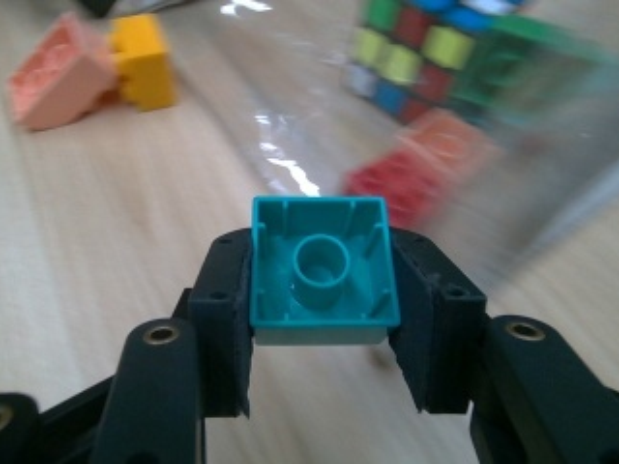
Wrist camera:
In terms of distance to the camera, between point column 240, row 169 and point column 343, row 35 the larger belongs to point column 343, row 35.
Of point column 438, row 97 and point column 391, row 205, the camera is closer to point column 391, row 205.
The z-distance from the camera to point column 39, row 198 is 0.173 metres.
The photo places point column 277, row 302 at a depth of 0.096 metres.
Point column 469, row 72 lies at roughly 0.188 metres from the camera.
Point column 343, row 35 lies at a distance from point column 277, row 302 of about 0.216 metres.
